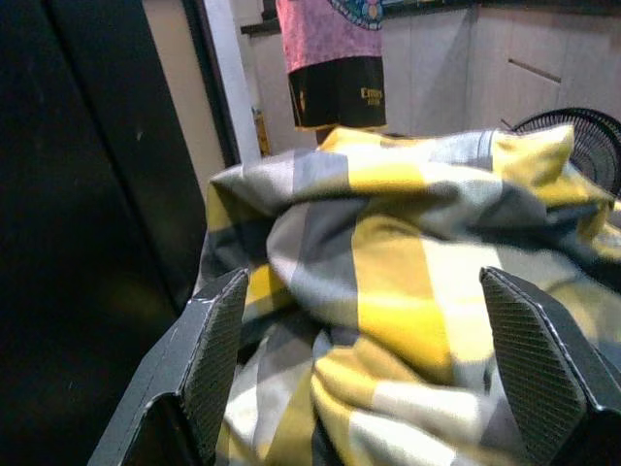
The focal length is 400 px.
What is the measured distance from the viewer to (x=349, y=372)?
0.492 ft

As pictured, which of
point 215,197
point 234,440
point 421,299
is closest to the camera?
point 421,299

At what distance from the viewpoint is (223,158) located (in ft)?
3.46

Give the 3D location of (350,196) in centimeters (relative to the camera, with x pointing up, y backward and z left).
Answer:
(1.8, -19.9, -1.9)

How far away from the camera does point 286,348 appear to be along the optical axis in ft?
0.65

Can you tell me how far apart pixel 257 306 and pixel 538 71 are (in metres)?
1.40

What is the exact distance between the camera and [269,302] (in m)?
0.22

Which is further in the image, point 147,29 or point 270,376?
point 147,29

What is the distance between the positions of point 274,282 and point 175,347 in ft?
0.47

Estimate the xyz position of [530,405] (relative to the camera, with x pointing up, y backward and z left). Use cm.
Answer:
(-3.6, -8.3, -4.5)

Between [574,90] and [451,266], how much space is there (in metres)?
1.18

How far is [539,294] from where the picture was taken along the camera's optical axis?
0.09 meters

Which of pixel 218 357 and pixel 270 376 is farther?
pixel 270 376

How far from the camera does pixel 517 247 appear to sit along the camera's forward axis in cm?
18.4

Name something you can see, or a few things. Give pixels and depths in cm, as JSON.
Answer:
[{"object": "shirt", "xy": [388, 252], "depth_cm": 18.6}]

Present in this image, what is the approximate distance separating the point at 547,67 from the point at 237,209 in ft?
4.27

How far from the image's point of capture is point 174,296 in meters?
0.30

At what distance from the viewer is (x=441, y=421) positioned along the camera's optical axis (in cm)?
12.4
